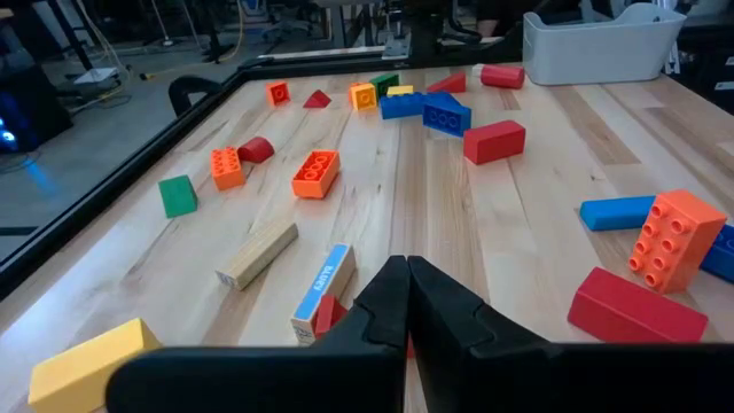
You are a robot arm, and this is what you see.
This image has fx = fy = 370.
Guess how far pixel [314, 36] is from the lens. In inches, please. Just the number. 199.5
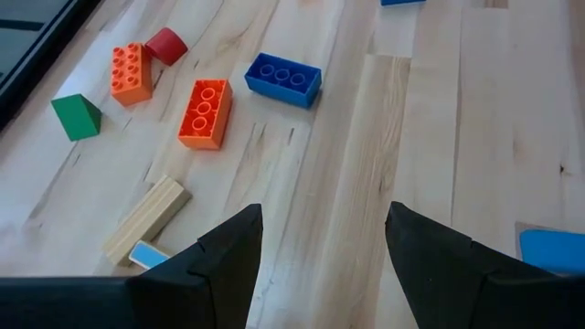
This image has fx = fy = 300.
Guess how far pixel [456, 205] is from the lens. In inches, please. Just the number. 8.8
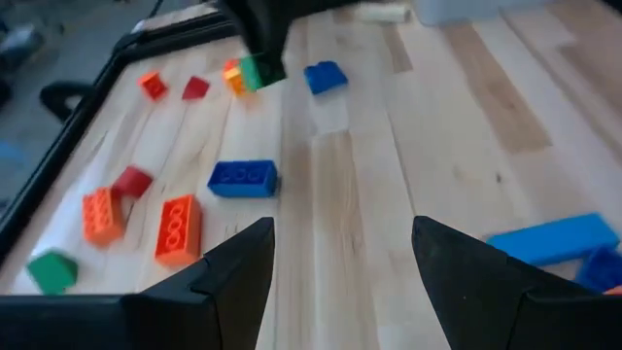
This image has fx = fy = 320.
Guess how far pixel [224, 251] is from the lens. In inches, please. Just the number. 3.1
